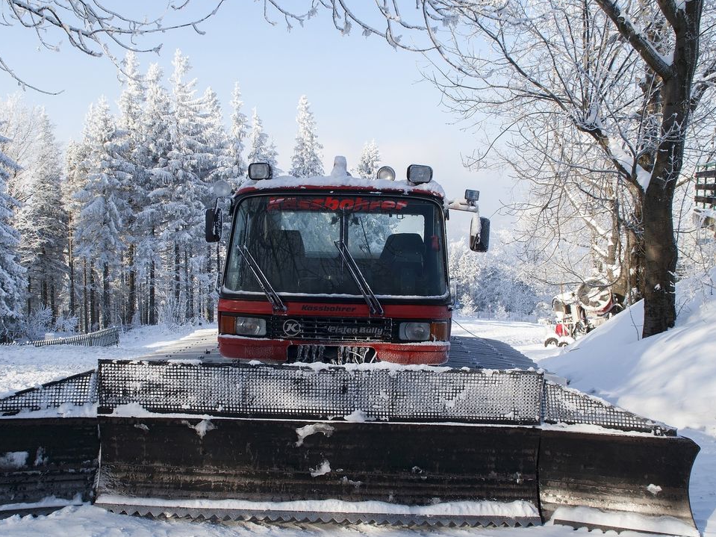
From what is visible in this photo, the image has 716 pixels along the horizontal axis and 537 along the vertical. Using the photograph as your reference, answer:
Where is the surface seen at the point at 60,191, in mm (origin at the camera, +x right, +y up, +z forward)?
(-23201, 5987, 47752)

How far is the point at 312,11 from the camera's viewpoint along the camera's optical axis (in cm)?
495

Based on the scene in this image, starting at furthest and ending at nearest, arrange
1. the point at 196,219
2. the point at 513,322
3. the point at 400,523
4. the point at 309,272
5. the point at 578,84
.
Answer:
1. the point at 513,322
2. the point at 196,219
3. the point at 578,84
4. the point at 309,272
5. the point at 400,523

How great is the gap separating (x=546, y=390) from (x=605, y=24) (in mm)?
8677

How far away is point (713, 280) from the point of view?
9781 millimetres

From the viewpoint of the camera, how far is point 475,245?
6166mm

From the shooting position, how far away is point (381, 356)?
5.06 m

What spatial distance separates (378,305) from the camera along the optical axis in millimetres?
5083

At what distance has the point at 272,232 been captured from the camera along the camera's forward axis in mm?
5512

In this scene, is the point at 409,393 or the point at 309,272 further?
the point at 309,272

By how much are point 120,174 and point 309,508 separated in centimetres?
3838

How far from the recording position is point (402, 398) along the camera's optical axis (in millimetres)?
4121

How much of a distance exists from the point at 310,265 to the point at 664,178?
6.85 metres

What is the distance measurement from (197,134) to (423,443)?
3887cm

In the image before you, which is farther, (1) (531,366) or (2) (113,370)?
(1) (531,366)

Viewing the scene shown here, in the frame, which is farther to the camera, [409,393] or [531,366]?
[531,366]

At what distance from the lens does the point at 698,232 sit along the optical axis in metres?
10.5

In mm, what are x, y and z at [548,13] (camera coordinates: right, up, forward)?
(3156, 4230, 10648)

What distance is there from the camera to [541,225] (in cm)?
1307

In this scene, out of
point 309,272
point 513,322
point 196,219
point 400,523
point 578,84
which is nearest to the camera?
point 400,523

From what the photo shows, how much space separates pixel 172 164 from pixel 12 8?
115ft

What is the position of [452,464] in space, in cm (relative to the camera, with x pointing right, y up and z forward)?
(62, -129, 411)

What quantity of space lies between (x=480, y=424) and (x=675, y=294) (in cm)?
730
